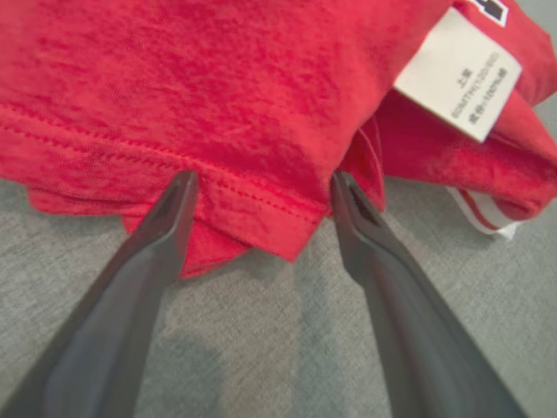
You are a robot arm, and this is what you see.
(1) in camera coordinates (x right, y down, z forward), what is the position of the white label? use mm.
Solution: (58, -24, 93)
